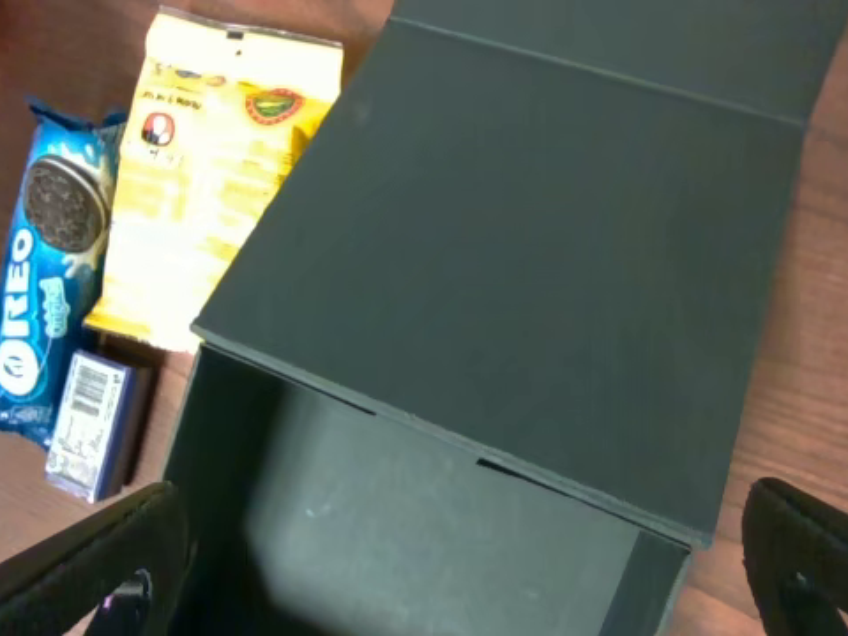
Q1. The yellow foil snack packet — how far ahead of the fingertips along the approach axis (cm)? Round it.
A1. 23 cm.

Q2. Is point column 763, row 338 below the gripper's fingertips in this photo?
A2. No.

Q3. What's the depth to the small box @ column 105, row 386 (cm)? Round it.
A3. 30 cm.

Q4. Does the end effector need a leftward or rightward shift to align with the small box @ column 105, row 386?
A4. Left.

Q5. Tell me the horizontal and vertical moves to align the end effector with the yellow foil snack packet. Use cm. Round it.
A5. 11 cm left, then 6 cm up.

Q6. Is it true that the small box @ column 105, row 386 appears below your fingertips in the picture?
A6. No.

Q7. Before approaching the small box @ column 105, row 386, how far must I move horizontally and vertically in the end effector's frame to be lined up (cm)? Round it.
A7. 19 cm left, then 9 cm down.

